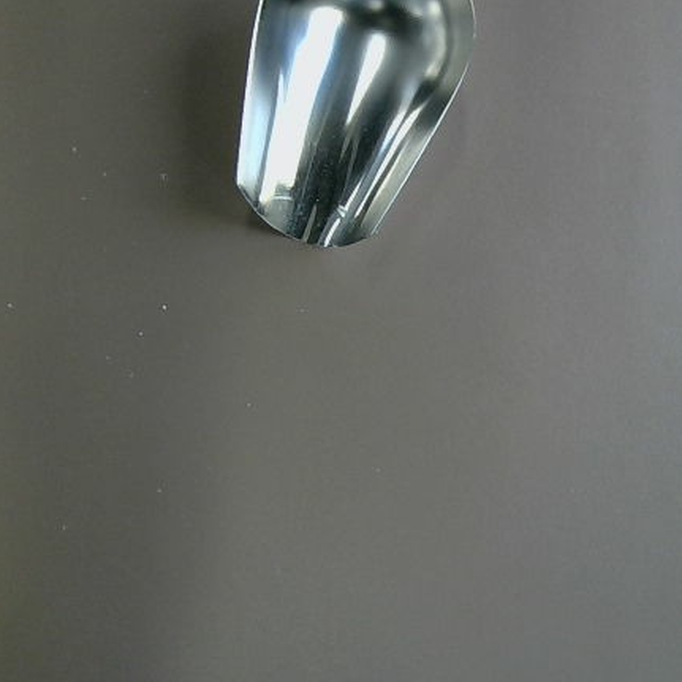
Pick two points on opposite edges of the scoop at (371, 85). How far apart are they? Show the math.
Actual size ~ 9.3 cm
Edge pixels: (251, 61), (450, 101)
Size in the image = sqrt((450 - 251)**2 + (101 - 61)**2) = 203 px
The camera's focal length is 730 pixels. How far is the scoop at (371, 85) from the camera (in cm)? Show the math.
Depth = focal length * actual size / size in the image = 730 * 9.3 / 203 = 33.4 cm
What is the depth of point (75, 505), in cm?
34.0
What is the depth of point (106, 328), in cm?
34.6
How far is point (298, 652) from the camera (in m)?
0.35
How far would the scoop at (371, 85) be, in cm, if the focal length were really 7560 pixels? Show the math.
Depth = focal length * actual size / size in the image = 7560 * 9.3 / 203 = 346.3 cm
